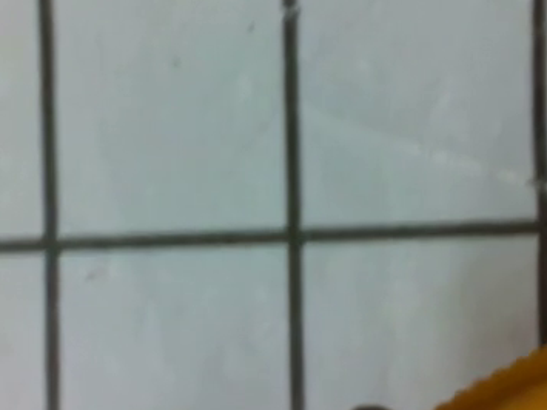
**Give me the range from the camera to pixel (224, 329).**
150 millimetres.

**I want to know how far pixel (77, 57) is from the camera.**
151 millimetres.

**Pixel (359, 91) — depth?**
152 millimetres.

**Work out how far pixel (108, 218) is from the camera's viewpoint.**
150 millimetres.

**What's the depth of pixel (179, 347) in this frame?**
150 millimetres.

**Not the pixel distance, the real one: how far is pixel (179, 347) from pixel (359, 91)?**
51 millimetres.

**I'd like the distance from the camera to pixel (350, 34).**
152 millimetres.

**In this picture, how far from the camera is pixel (398, 370)?**
150 millimetres.

